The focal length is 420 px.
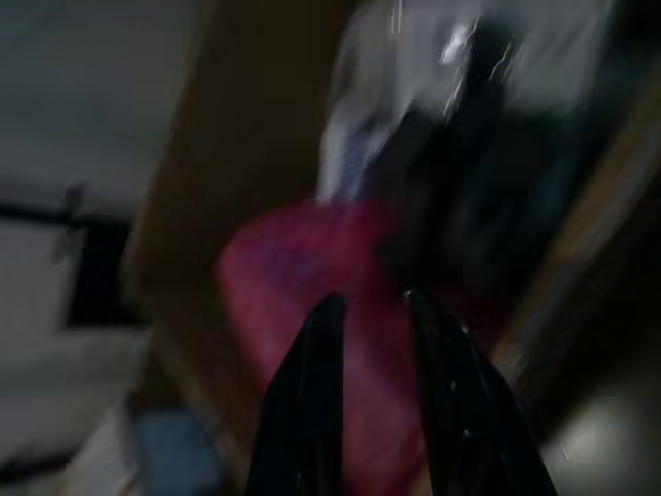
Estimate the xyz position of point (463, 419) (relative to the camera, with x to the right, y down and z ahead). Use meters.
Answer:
(0.021, 0.028, 0.068)

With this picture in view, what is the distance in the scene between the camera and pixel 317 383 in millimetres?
76

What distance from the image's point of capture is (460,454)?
0.219ft

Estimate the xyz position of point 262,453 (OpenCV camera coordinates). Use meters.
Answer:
(-0.012, 0.033, 0.067)

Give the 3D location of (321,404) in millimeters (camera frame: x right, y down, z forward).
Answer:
(-3, 27, 72)

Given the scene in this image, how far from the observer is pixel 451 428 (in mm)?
68

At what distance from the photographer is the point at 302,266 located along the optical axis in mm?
199

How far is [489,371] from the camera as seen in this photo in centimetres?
7.8

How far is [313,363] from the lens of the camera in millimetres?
80

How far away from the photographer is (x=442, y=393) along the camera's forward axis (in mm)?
74

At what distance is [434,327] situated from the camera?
3.45 inches

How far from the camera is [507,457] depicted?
0.064 m
